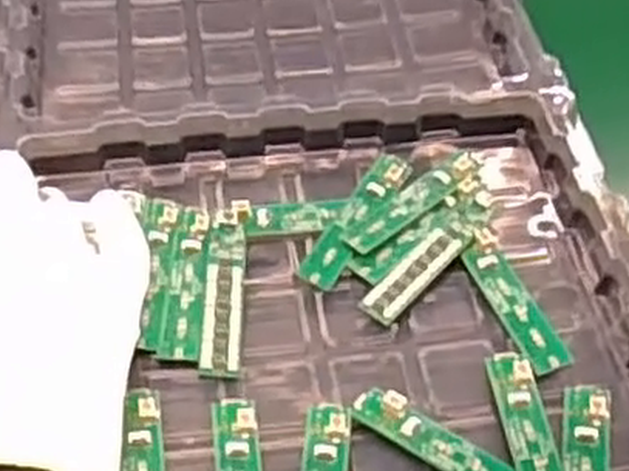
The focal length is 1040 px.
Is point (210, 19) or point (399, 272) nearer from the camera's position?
point (399, 272)

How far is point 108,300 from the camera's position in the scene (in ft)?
1.445

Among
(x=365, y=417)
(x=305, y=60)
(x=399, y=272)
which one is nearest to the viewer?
(x=365, y=417)

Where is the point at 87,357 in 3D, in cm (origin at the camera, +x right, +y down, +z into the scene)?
(-9.2, 4.9, 41.9)

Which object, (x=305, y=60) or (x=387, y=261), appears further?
(x=305, y=60)

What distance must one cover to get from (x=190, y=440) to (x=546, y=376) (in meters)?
0.150

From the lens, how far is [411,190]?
1.636ft

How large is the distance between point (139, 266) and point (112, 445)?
9.1 centimetres

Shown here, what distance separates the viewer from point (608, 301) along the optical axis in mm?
455

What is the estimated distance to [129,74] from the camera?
1.856 ft

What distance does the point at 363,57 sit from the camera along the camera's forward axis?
1.903 feet

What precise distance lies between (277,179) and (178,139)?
0.053 metres

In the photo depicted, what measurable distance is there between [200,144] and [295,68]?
0.289 ft

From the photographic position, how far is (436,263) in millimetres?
471

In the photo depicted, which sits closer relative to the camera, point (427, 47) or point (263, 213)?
point (263, 213)

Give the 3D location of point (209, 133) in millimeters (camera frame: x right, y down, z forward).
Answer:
(-52, -50, 509)

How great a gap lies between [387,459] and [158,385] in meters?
0.100

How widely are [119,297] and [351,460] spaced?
120 millimetres

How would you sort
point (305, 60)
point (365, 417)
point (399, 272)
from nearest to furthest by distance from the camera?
1. point (365, 417)
2. point (399, 272)
3. point (305, 60)

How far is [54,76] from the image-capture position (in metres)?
0.566

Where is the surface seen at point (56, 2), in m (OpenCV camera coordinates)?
(-0.153, -0.138, 0.609)

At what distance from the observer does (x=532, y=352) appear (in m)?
0.443

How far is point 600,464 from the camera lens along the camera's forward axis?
0.403 m
